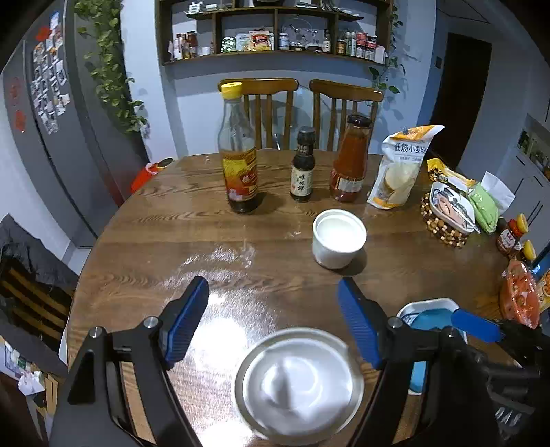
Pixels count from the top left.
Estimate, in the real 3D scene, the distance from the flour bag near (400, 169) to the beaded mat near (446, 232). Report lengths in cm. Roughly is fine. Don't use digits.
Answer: Nineteen centimetres.
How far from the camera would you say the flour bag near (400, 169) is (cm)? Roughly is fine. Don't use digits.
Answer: Thirty-six centimetres.
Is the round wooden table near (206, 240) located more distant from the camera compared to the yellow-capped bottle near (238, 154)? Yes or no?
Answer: Yes.
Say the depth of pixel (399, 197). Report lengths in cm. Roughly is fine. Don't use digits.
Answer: Forty centimetres.
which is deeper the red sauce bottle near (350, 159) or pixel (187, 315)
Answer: The red sauce bottle near (350, 159).
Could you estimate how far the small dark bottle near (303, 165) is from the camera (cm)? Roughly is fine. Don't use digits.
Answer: Thirty-eight centimetres.
